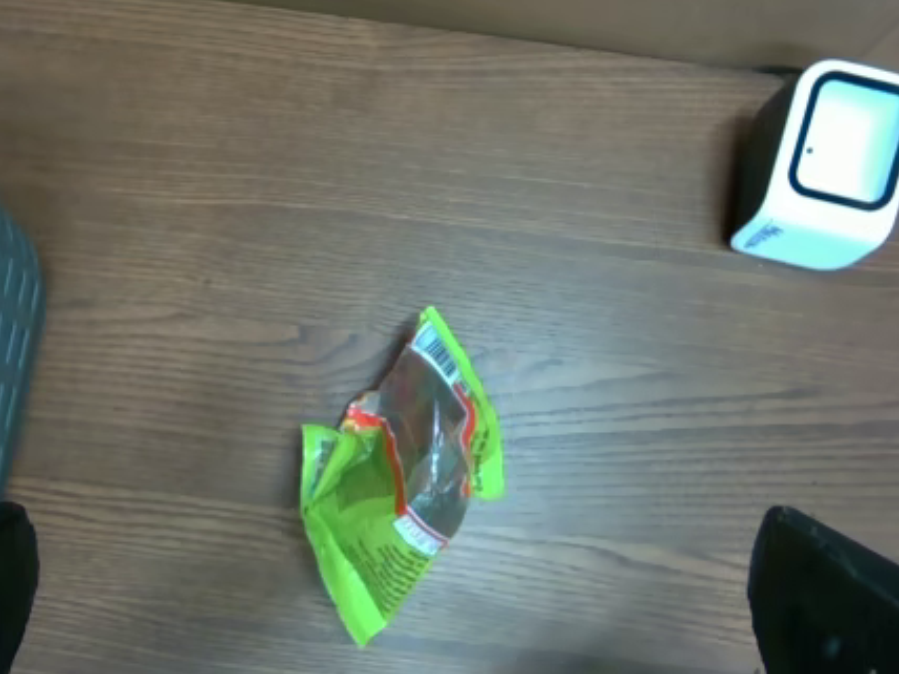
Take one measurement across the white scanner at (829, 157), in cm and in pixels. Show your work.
Real size ~ 14.1 cm
Edge pixels: (798, 265), (857, 64)
Size in the image = sqrt((857 - 798)**2 + (265 - 64)**2) = 209 px
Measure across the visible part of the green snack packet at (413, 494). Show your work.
Real size ~ 10.2 cm
Edge pixels: (341, 420), (452, 535)
Size in the image = sqrt((452 - 341)**2 + (535 - 420)**2) = 160 px
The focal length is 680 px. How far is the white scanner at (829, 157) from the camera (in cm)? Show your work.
Depth = focal length * real size / size in the image = 680 * 14.1 / 209 = 45.9 cm
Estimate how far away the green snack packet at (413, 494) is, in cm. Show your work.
Depth = focal length * real size / size in the image = 680 * 10.2 / 160 = 43.3 cm
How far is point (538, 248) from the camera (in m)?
0.506
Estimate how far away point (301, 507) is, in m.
0.452
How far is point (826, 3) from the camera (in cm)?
48.0
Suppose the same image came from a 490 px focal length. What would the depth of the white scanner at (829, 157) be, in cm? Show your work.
Depth = focal length * real size / size in the image = 490 * 14.1 / 209 = 33.1 cm
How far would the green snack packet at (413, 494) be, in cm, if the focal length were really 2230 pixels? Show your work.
Depth = focal length * real size / size in the image = 2230 * 10.2 / 160 = 142.2 cm
